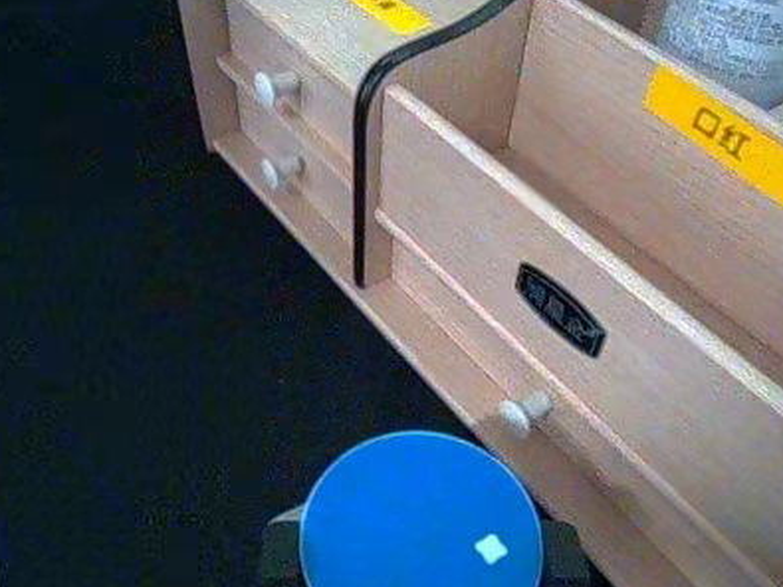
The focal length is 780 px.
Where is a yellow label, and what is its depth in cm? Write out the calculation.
Pixel: (712, 125)
Edge pixels: (713, 157), (740, 116)
Span in pixels = sqrt((740 - 713)^2 + (157 - 116)^2) = 49 px
Real span: about 1.3 cm
Distance from the camera = focal length * real span / span in pixels = 780 * 1.3 / 49 = 20.7 cm
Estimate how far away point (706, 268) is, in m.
0.227
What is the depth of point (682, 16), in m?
0.214
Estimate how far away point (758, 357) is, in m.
0.220
